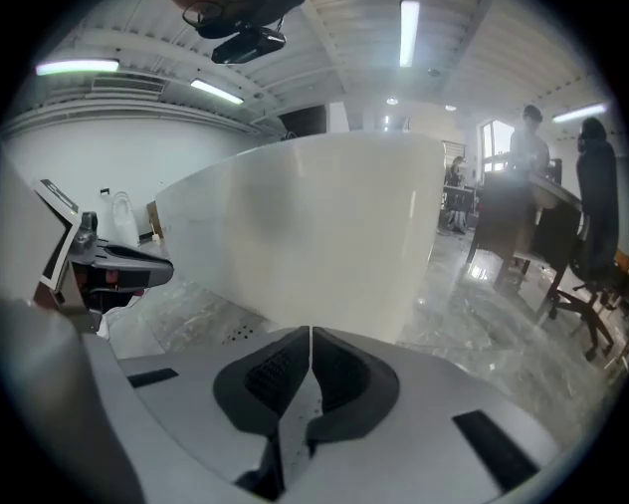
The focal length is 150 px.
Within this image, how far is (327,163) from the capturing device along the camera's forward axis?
268 millimetres

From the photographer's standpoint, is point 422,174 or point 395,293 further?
point 395,293

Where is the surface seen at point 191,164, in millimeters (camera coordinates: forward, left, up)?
(2594, 2831, 2025)

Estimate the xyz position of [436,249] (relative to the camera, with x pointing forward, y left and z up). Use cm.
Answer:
(124.2, -119.9, 2.7)

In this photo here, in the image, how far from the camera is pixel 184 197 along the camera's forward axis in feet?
1.65

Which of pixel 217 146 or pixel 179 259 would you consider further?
pixel 217 146

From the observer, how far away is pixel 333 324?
16.23 inches

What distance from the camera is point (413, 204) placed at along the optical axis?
0.24 meters

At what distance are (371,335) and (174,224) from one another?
1.01 metres

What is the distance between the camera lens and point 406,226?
9.99 inches

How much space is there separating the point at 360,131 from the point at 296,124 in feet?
14.92

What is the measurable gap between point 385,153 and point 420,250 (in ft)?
0.63

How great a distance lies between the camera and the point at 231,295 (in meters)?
0.60

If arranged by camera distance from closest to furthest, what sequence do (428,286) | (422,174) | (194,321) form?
(422,174)
(194,321)
(428,286)

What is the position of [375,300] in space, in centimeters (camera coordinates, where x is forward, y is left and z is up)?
(33.3, -14.6, -11.5)

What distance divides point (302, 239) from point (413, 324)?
20.75 inches

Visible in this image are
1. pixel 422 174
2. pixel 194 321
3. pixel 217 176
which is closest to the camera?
pixel 422 174

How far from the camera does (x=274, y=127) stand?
374.6cm

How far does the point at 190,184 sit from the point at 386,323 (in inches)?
32.03

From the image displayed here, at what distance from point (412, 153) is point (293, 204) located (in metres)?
0.26

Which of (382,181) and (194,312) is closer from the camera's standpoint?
(382,181)

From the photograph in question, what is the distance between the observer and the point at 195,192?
18.09 inches

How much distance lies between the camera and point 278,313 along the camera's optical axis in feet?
1.64
